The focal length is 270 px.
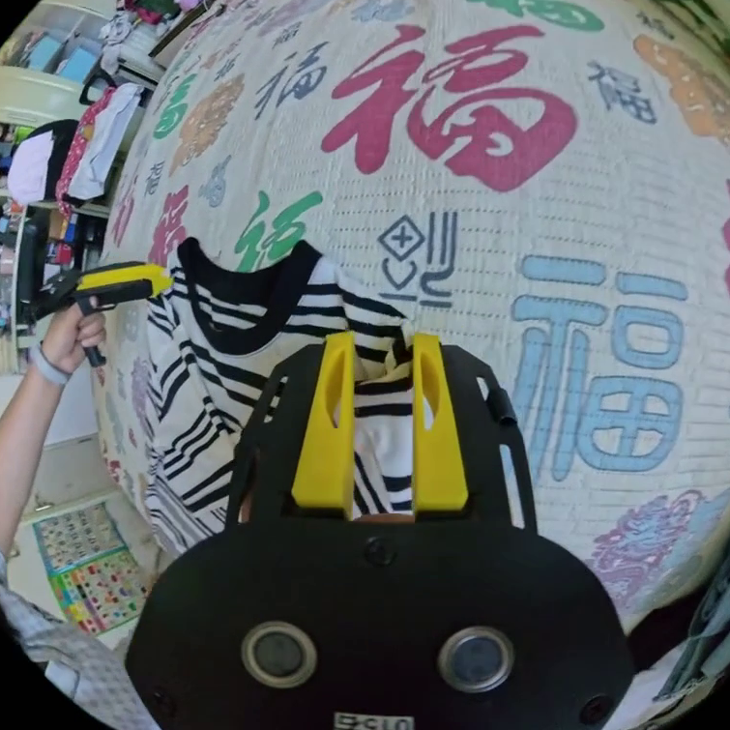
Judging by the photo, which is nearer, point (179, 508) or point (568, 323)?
point (568, 323)

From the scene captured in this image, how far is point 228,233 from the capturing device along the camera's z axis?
22.3 centimetres

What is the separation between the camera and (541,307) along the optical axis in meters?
0.129

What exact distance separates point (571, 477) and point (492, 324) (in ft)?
0.359

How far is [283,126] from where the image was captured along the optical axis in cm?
18.5

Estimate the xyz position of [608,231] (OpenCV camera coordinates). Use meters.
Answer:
(0.140, -0.075, 0.104)

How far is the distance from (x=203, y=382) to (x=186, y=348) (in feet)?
0.154

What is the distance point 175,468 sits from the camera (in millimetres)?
333

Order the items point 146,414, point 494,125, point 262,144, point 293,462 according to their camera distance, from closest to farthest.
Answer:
point 293,462 → point 494,125 → point 262,144 → point 146,414

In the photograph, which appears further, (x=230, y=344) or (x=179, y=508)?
(x=179, y=508)

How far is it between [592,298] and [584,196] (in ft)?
0.204

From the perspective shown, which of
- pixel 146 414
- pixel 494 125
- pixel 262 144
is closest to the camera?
pixel 494 125

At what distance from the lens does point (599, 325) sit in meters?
0.115

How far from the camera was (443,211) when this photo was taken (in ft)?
0.470

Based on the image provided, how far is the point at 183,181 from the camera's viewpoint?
265 millimetres

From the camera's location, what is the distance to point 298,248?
0.603 ft

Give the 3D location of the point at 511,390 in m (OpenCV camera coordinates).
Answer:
(0.082, 0.015, 0.140)

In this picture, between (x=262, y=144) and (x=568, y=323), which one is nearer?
(x=568, y=323)

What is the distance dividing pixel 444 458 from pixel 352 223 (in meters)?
0.160

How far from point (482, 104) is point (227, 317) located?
26.3cm

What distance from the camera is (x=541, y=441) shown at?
13.6 centimetres

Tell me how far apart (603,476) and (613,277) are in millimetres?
121

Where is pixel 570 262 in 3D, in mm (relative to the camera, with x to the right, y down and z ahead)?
(115, -56, 118)
